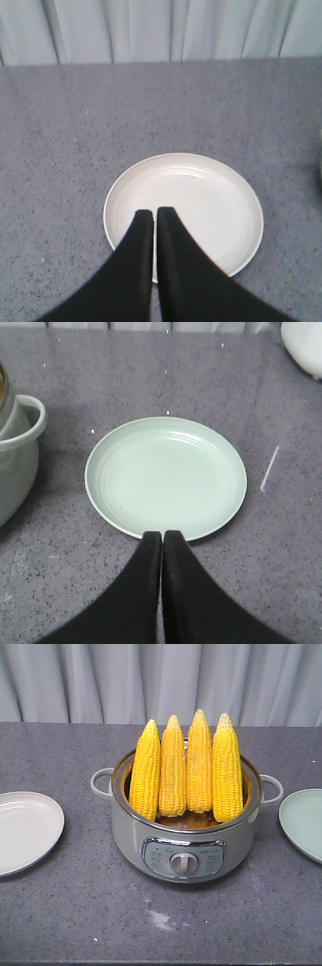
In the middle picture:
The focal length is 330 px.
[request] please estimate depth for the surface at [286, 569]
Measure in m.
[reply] 0.373
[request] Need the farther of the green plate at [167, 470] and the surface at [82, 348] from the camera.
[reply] surface at [82, 348]
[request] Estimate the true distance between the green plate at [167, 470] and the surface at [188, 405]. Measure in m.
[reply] 0.154
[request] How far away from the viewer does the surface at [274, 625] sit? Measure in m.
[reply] 0.337
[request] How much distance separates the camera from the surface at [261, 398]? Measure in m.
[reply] 0.558
